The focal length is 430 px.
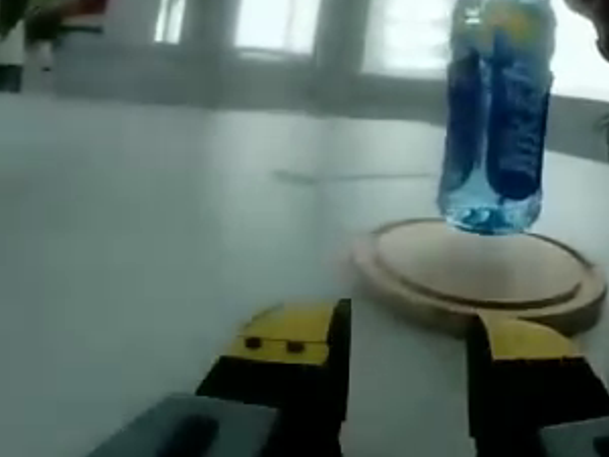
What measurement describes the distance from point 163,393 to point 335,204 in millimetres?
299

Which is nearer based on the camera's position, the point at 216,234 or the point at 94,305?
the point at 94,305

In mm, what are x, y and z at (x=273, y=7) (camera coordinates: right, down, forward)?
(-337, -1781, 3231)

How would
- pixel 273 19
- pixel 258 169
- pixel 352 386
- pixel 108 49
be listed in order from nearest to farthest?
1. pixel 352 386
2. pixel 258 169
3. pixel 108 49
4. pixel 273 19

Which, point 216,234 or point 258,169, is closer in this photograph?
point 216,234

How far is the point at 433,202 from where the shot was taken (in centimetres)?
46.0

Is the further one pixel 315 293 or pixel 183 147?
pixel 183 147

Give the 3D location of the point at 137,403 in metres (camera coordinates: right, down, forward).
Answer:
(-0.068, 0.070, 0.150)

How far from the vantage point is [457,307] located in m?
0.211

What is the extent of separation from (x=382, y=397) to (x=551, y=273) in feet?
0.500

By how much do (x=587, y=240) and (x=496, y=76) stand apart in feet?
0.747

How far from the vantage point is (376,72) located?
217.1 centimetres

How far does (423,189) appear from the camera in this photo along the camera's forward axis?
512 mm

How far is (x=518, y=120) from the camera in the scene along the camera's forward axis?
0.717 ft

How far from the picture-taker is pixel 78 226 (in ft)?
0.967

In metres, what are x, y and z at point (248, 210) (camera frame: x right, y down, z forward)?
(-0.050, -0.015, 0.384)

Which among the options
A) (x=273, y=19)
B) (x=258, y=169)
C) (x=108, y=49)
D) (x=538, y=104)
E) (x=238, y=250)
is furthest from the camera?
(x=273, y=19)

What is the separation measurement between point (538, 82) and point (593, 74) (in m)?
1.312

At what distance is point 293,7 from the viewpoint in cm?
293.3

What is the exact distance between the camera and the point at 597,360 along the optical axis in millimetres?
173

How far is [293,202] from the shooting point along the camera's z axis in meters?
0.425

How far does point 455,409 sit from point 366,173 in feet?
1.467

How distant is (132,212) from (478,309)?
0.272m
